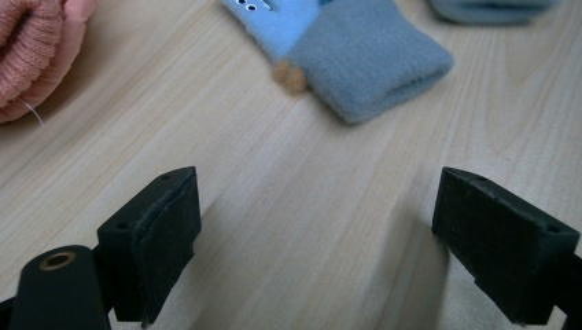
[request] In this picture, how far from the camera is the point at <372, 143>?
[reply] about 11.9 cm
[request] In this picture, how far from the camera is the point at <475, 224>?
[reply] about 7.5 cm
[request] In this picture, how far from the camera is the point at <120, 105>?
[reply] about 12.8 cm
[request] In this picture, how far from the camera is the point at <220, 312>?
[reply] about 9.2 cm
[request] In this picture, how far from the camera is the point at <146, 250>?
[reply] about 6.1 cm
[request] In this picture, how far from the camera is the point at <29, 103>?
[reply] about 11.3 cm
